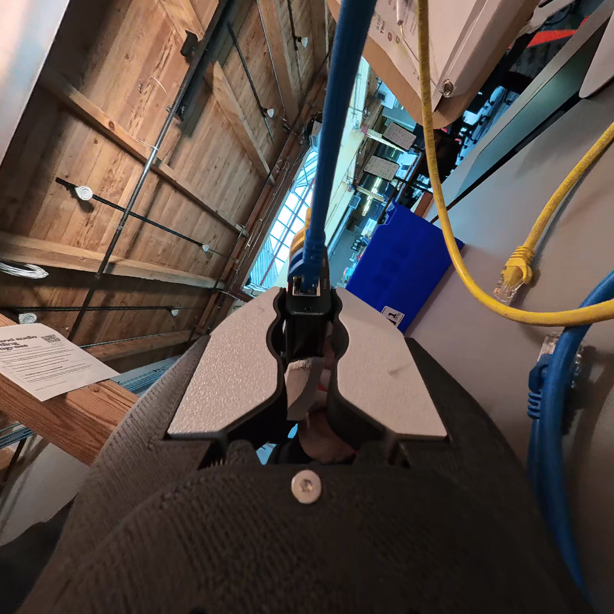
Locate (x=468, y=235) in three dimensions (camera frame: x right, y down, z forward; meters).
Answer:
(0.200, -0.088, 0.318)

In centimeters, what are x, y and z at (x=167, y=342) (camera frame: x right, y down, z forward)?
(-251.5, 64.8, 464.2)

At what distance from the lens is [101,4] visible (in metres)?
1.959

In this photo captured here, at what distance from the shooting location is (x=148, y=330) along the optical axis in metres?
4.414

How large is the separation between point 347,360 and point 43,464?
449.1 cm

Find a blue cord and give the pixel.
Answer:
(315, 252)

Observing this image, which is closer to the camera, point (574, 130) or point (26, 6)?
point (574, 130)

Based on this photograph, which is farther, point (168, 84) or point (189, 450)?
point (168, 84)

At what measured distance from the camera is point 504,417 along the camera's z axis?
0.440ft

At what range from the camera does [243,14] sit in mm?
3154

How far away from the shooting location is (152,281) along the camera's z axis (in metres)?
3.923

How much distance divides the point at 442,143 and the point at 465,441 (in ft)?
13.060

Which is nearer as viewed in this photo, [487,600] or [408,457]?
[487,600]

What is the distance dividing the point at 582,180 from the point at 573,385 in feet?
0.484

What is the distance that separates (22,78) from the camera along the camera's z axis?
1067 millimetres

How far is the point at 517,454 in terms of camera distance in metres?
0.116

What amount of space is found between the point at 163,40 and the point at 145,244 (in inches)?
84.37

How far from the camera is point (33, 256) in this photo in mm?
2095
